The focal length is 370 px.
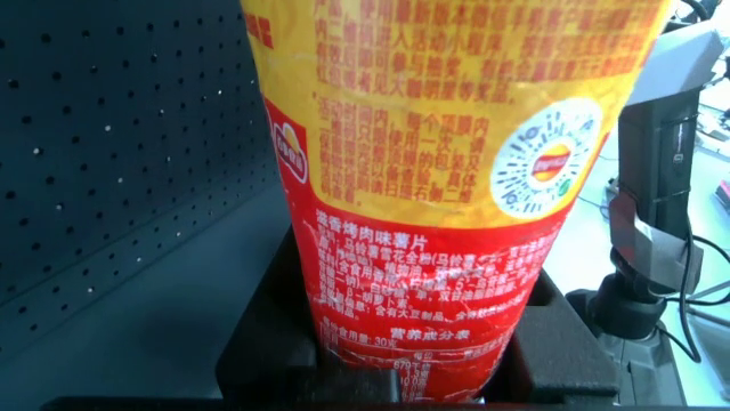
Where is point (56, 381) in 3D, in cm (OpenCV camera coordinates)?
(-23.8, 13.4, 28.5)

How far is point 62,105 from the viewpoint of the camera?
259 millimetres

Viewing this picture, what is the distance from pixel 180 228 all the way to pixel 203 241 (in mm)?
30

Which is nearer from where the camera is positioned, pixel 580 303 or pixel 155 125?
pixel 155 125

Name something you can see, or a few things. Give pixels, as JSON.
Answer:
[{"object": "can", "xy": [444, 171]}]

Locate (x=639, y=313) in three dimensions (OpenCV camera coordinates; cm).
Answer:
(31.9, 12.2, 42.9)

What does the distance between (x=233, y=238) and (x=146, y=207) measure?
0.11 meters

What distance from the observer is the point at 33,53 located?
23.3 centimetres

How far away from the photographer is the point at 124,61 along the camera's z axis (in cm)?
28.6

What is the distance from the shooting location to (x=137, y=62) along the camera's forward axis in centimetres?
29.4

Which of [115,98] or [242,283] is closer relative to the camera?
[115,98]

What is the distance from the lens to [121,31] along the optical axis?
10.88 inches

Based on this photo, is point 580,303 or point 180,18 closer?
point 180,18

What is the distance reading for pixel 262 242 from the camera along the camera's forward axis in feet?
1.49

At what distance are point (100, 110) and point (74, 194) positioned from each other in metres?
0.07

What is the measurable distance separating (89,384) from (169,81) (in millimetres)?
256

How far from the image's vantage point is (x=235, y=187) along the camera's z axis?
46.9 cm

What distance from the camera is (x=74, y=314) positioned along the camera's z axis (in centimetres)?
32.8
